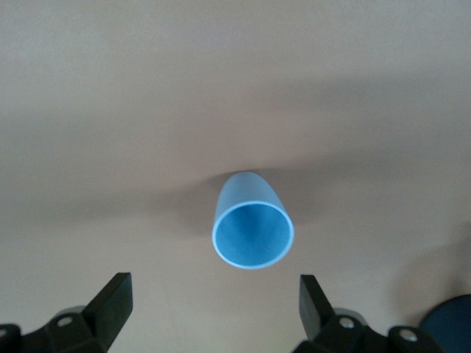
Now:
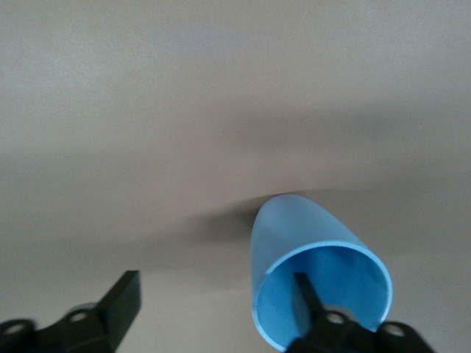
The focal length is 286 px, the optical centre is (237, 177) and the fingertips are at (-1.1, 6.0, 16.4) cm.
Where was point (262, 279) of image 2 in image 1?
[215, 225]
